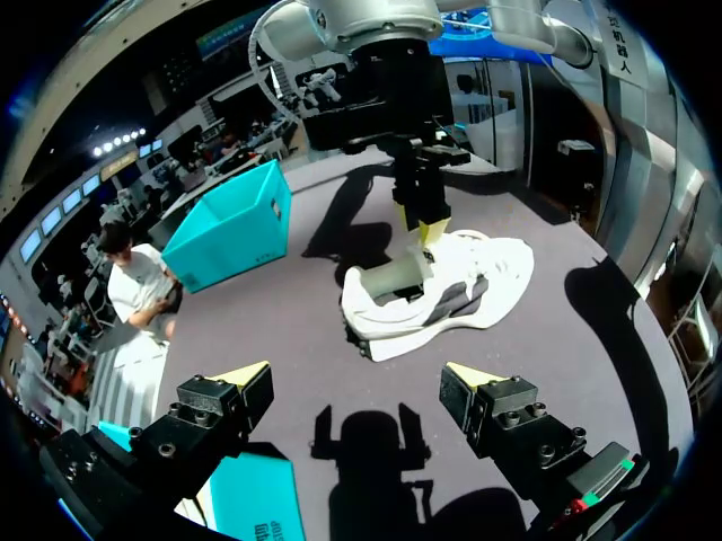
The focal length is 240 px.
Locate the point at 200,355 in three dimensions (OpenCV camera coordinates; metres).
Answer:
(-0.311, 0.156, 0.375)

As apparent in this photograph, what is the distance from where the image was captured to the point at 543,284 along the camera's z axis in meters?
0.30

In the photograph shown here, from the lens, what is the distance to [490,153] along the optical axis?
66.45 inches

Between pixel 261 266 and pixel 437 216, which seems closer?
pixel 437 216

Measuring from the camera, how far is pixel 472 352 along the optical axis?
0.27 m

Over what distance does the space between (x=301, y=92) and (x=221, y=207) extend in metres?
3.16

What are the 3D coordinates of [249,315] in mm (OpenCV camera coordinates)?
(-207, 74, 418)

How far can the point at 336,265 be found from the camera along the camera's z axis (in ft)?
1.48

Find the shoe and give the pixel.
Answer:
[451, 295]

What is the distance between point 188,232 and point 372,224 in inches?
20.96

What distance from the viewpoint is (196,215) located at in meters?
0.62

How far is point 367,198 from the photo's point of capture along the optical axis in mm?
605

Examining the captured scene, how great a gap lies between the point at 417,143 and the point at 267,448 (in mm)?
373

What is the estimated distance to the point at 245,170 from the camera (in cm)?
175.1

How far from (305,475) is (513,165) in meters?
2.35

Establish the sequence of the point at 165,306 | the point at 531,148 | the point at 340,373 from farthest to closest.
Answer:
1. the point at 531,148
2. the point at 165,306
3. the point at 340,373

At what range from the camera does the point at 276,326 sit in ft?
1.26

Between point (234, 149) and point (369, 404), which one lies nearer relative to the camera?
point (369, 404)
